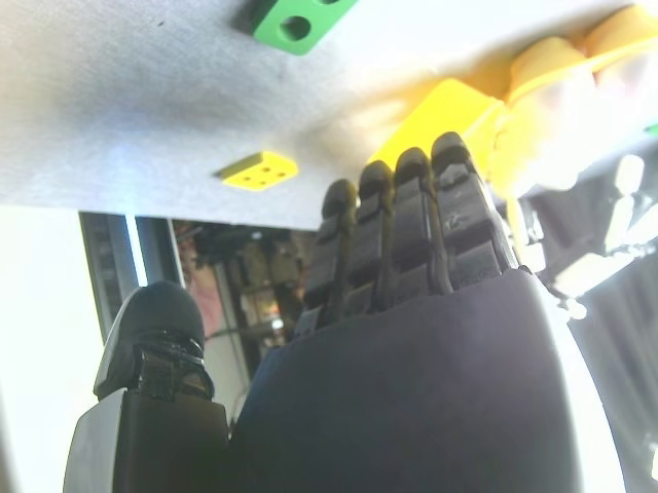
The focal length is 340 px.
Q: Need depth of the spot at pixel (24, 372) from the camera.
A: Somewhere near 0.316 m.
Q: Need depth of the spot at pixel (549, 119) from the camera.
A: Somewhere near 0.183 m.
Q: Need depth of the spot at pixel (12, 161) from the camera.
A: Somewhere near 0.162 m.
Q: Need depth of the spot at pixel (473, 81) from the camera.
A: Somewhere near 0.206 m.
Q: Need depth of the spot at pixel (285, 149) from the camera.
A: Somewhere near 0.231 m.
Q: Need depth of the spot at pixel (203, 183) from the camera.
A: Somewhere near 0.246 m.
